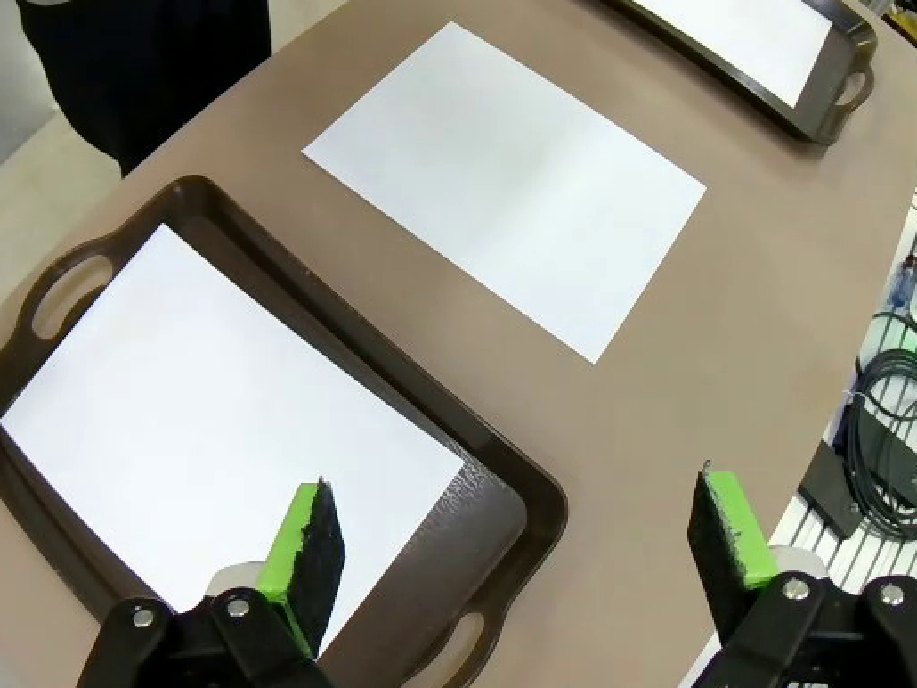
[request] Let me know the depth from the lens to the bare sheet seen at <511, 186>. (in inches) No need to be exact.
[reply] approximately 21 inches
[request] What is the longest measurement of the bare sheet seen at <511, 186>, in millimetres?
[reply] approximately 296 millimetres
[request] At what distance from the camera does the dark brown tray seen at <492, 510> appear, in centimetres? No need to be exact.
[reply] approximately 43 centimetres
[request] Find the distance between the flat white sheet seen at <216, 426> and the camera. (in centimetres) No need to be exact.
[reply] approximately 42 centimetres
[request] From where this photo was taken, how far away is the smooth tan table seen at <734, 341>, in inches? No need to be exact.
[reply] approximately 20 inches
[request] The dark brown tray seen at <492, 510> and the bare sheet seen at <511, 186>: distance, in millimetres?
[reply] approximately 264 millimetres
